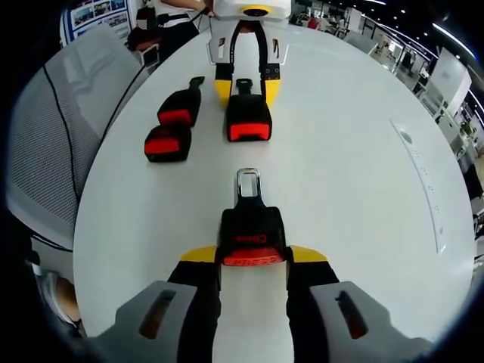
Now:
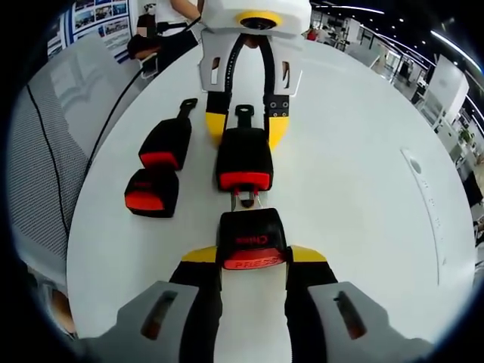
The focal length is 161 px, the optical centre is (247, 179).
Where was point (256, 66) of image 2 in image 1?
[257, 51]
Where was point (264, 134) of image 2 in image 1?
[262, 97]
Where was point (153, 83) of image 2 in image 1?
[161, 67]
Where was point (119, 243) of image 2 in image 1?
[134, 189]
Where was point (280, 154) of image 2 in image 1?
[277, 115]
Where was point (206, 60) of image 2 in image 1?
[214, 39]
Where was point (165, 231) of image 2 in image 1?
[179, 172]
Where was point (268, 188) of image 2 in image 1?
[268, 138]
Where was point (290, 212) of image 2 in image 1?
[286, 155]
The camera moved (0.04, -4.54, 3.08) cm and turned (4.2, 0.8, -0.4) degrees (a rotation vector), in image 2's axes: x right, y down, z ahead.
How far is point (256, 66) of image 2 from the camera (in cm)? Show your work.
In image 1: (257, 51)
Lens distortion: too large to triangulate
Estimated depth ≈ 36.2 cm
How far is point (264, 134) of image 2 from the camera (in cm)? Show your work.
In image 1: (262, 97)
Lens distortion: too large to triangulate
Estimated depth ≈ 16.6 cm
